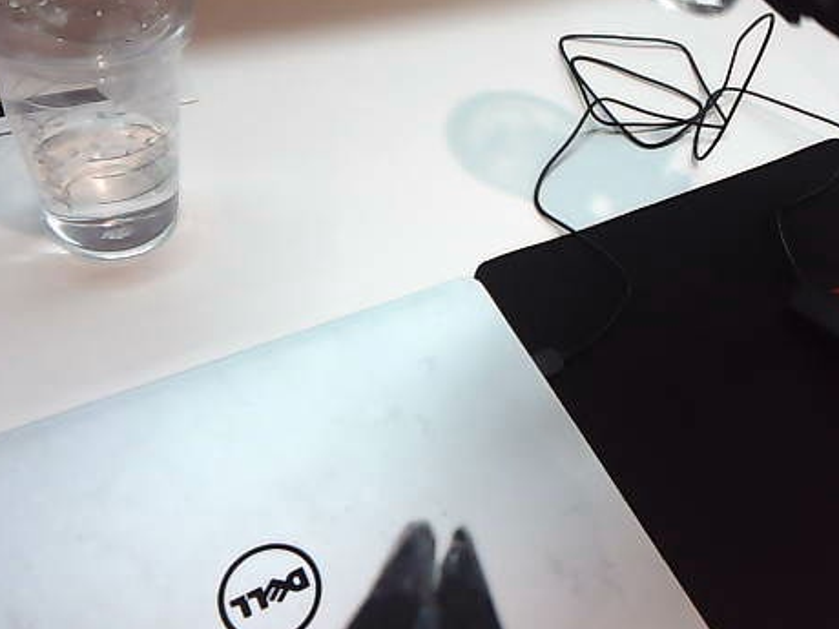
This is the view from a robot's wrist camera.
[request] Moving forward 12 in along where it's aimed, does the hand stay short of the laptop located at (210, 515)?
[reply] No.
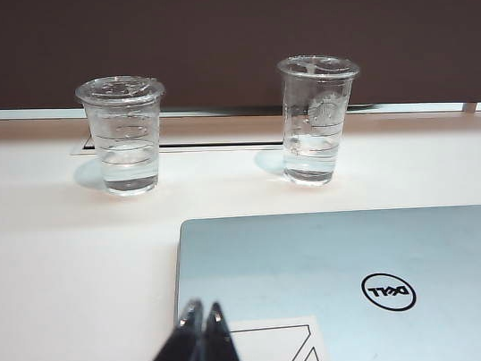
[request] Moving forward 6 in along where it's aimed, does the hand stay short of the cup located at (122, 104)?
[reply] Yes.
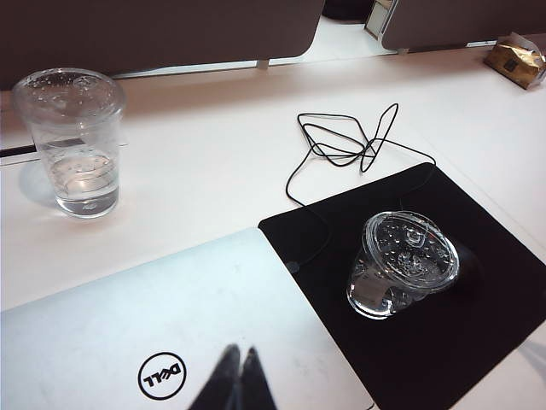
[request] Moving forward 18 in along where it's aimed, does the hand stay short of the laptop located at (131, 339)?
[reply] No.
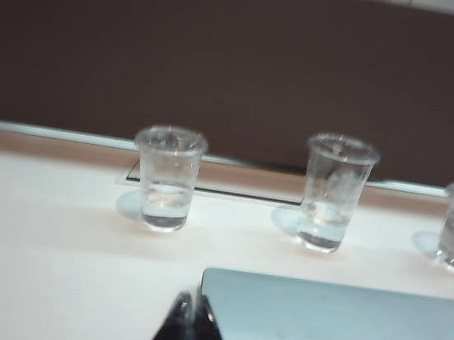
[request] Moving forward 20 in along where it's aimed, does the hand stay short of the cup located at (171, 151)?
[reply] No.
